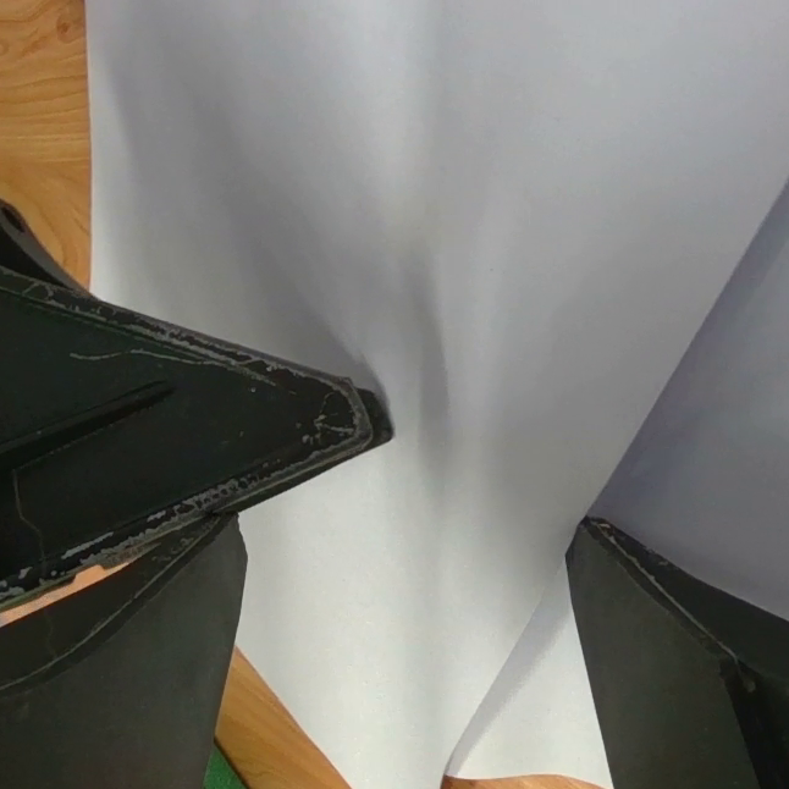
**Question:** Please find the distance between the sheets near x=487, y=276 and the gripper's fingertips. Round it.
**Answer:** 5 cm.

